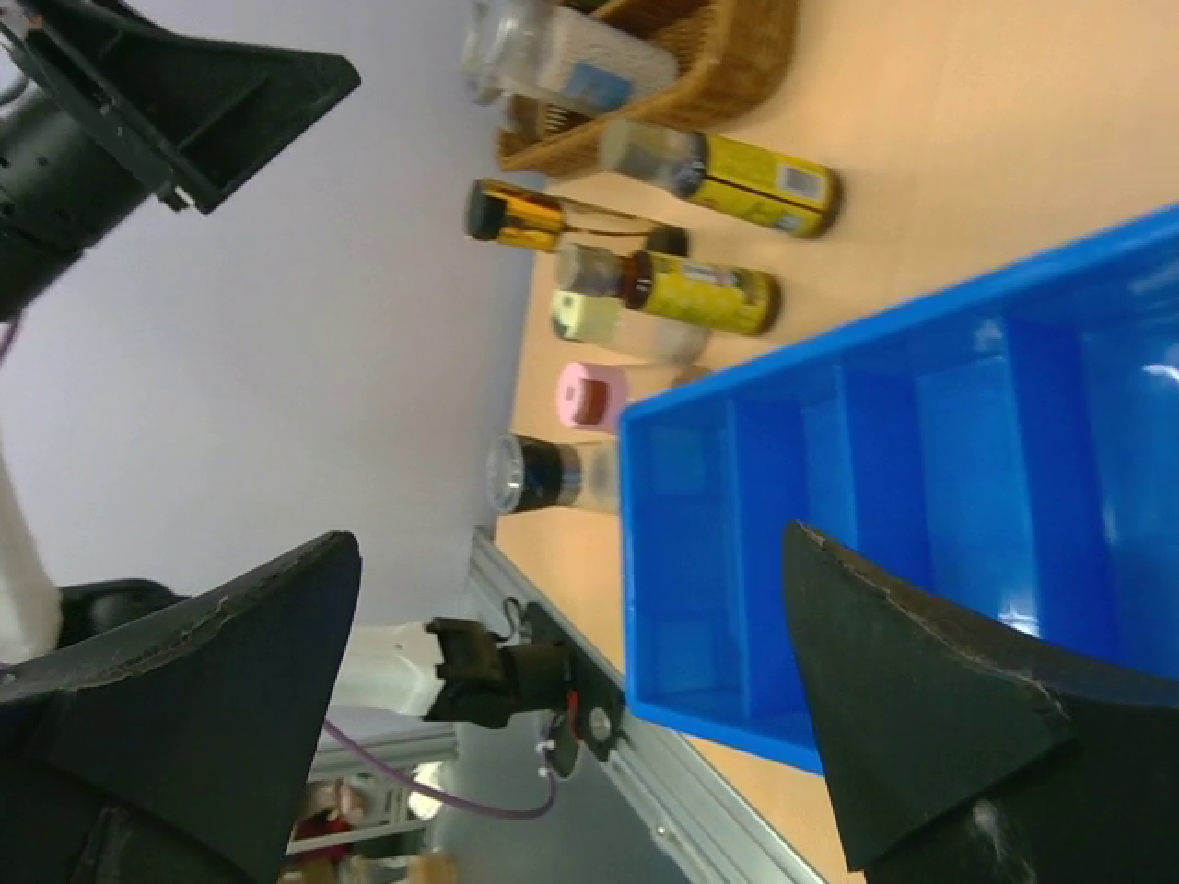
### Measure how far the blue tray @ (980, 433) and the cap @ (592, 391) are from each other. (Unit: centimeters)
about 23.3 cm

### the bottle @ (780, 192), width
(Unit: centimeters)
about 3.5 cm

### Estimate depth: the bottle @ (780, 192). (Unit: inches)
about 16.0 in

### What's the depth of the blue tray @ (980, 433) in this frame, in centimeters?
about 34.3 cm

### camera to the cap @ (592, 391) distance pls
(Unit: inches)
about 19.0 in

